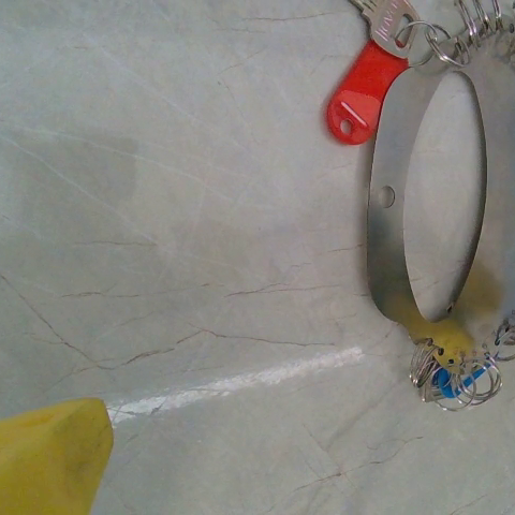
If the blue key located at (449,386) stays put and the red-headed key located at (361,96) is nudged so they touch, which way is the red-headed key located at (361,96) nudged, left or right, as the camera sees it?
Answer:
right
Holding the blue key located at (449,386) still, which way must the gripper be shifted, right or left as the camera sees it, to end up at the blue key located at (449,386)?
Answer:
right
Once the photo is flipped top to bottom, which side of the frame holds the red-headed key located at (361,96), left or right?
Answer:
right
